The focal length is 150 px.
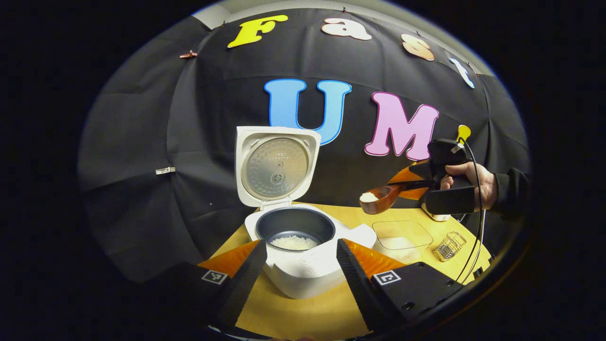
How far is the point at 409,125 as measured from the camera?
0.500 metres

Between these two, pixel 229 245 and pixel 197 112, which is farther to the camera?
pixel 197 112

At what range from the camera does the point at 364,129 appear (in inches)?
21.54

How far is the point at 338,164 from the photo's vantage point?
63.5cm

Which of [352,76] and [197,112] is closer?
[352,76]

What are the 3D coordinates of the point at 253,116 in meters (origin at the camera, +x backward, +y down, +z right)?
(-0.555, -0.274, -0.200)

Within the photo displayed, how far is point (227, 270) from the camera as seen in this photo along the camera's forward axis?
3.03 inches

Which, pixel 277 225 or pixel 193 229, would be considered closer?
pixel 277 225

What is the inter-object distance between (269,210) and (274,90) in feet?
1.632

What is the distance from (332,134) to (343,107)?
0.134 metres

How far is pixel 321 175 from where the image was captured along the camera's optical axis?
671 millimetres

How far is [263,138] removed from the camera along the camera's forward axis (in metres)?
0.334

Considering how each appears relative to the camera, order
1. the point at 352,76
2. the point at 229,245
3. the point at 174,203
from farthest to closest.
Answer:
1. the point at 174,203
2. the point at 352,76
3. the point at 229,245

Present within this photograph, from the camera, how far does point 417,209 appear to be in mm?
718

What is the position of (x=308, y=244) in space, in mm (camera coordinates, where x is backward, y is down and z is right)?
(-416, 238, 19)

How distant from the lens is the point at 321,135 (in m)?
0.575

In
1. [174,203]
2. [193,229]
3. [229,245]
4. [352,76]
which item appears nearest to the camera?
[229,245]

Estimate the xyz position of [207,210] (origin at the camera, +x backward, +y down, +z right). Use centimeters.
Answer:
(-66.9, 21.4, -50.1)

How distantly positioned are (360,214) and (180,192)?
0.906 meters

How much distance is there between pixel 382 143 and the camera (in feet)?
1.849

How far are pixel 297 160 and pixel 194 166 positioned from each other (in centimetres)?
53.8

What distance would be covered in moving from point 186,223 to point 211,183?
27.5 centimetres

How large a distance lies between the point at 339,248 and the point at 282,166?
314 mm
